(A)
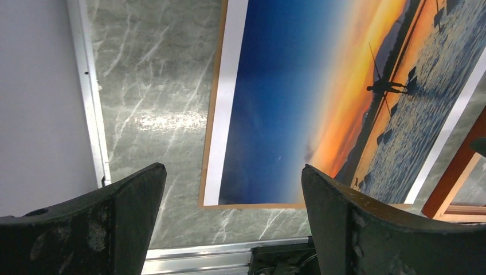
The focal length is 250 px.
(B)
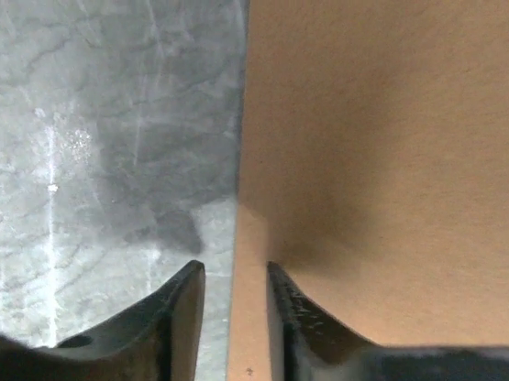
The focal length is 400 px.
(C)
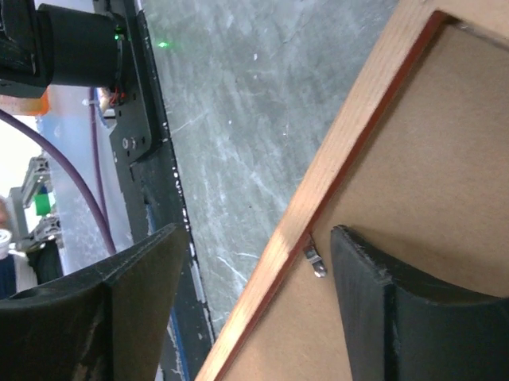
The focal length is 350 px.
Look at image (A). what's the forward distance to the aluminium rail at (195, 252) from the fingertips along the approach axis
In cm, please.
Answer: It's 0.7 centimeters.
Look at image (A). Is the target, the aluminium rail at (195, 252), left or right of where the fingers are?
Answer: I'm going with left.
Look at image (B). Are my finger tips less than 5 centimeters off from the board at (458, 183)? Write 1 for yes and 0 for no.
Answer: 0
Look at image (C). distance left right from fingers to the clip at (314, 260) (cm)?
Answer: About 2.7 centimeters right.
